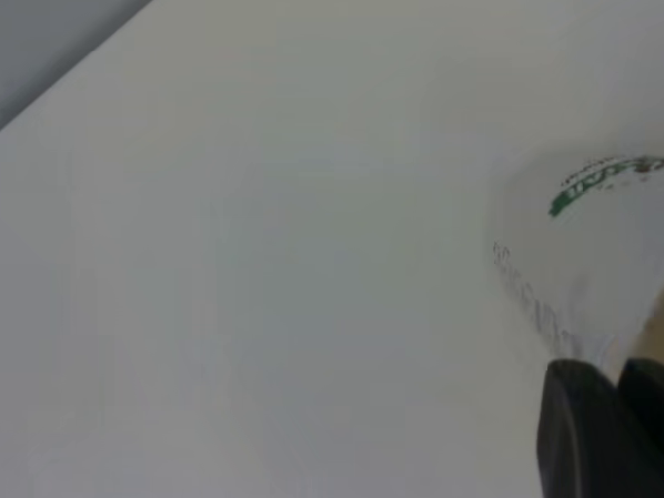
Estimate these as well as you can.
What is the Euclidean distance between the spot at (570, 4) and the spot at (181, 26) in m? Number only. 0.222
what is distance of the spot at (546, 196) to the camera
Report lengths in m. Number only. 0.282
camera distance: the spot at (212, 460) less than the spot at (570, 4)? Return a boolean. false
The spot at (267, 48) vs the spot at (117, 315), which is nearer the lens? spot at (267, 48)
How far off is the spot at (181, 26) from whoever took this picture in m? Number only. 0.399
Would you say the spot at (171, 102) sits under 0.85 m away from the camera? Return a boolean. true
